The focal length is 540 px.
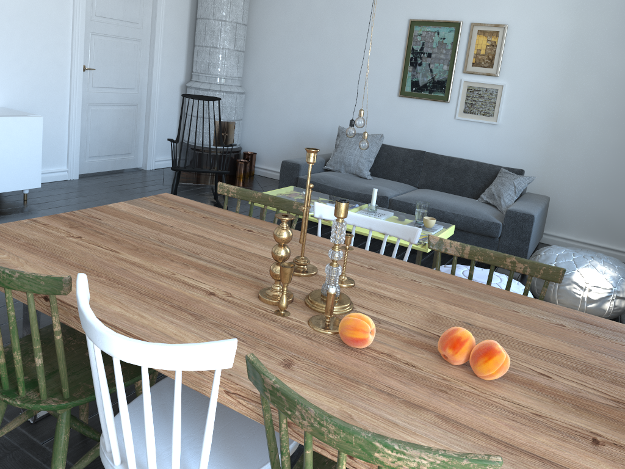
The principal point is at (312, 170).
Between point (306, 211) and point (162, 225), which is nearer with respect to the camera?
point (306, 211)

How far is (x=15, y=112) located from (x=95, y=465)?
26.7ft

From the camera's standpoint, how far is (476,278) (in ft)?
9.45

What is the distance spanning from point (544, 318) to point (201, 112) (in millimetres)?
5282

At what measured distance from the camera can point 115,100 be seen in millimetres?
5858

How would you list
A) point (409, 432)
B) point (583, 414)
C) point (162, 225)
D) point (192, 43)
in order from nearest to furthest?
1. point (409, 432)
2. point (583, 414)
3. point (162, 225)
4. point (192, 43)

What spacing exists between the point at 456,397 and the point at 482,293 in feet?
2.17

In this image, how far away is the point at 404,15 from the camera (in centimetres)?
571

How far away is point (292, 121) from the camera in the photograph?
6.53 m

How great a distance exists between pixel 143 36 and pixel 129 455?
5.52 m

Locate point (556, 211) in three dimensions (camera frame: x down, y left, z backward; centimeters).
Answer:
(39, -234, -515)

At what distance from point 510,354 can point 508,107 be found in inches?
169

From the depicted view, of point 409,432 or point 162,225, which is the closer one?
point 409,432

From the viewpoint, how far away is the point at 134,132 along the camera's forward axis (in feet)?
20.3

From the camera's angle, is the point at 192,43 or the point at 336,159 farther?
the point at 192,43

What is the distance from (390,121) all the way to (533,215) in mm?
2131

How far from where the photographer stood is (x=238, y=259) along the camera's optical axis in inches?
71.0

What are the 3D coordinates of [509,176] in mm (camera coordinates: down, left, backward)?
(51, -1742, -4741)

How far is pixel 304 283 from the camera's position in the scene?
1.67m

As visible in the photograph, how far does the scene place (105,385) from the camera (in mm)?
1137

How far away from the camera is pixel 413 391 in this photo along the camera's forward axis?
1.15 meters

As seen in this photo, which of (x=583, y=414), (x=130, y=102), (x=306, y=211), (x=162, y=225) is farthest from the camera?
(x=130, y=102)

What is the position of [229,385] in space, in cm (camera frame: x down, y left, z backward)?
(44, 17, -110)
